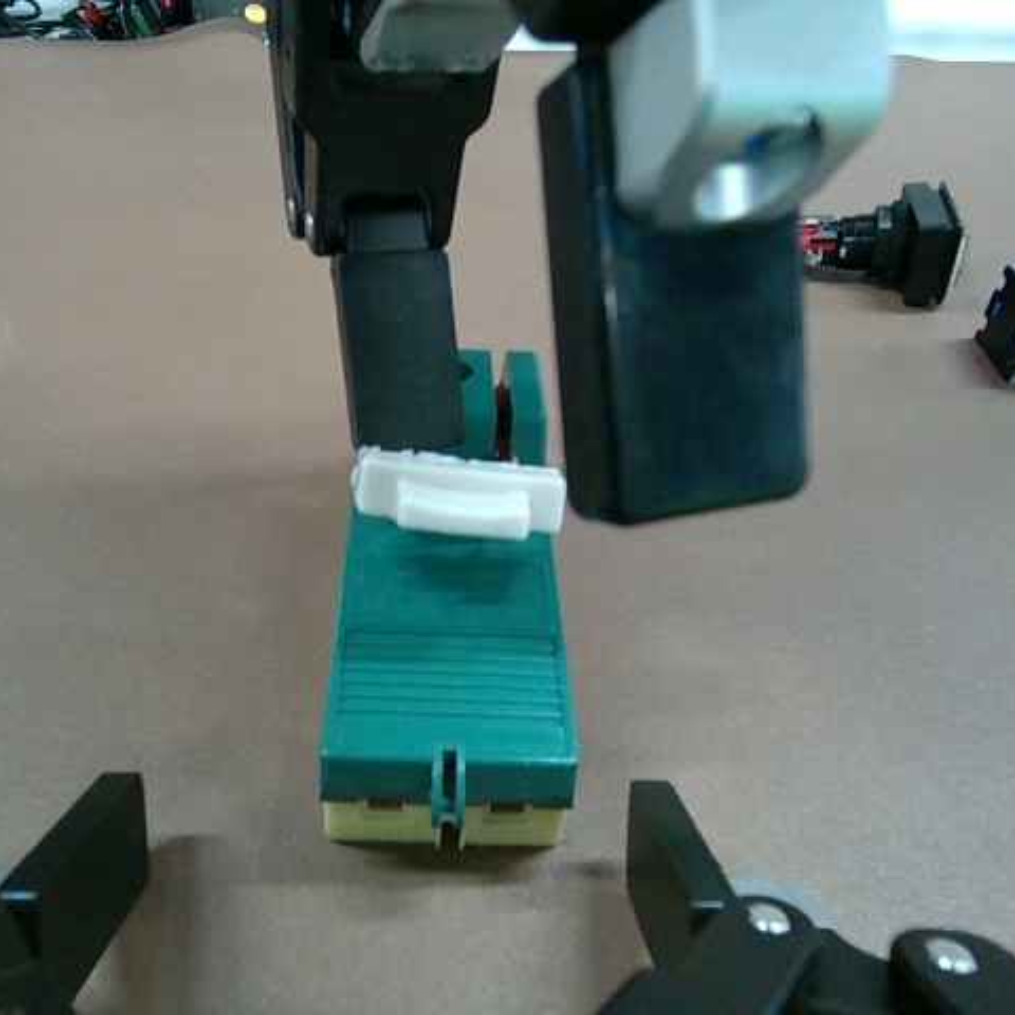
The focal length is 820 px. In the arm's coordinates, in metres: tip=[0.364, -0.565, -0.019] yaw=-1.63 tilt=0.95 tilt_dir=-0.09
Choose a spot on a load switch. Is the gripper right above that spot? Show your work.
Load switch: pixel (451, 677)
Where the gripper would land: (386, 826)
Offset right in the picture ≈ 0.012 m
Offset up in the picture ≈ 0.008 m
Picture right, in the arm's axes = (cos(yaw), sin(yaw)) = (cos(-1.63), sin(-1.63)) = (-0.059, -0.998)
Picture up, in the arm's axes = (-sin(yaw), cos(yaw)) = (0.998, -0.059)
Move = offset right × picture right + offset up × picture up = 0.012 × (-0.059, -0.998) + 0.008 × (0.998, -0.059) = (0.007, -0.012) m
New position = tip + move = (0.364, -0.565) + (0.007, -0.012) = (0.371, -0.577) m
Distance to move = √(0.007² + (-0.012)²) = 0.014 m
Lined up (within 0.02 m)? 0.014 < 0.02, so yes
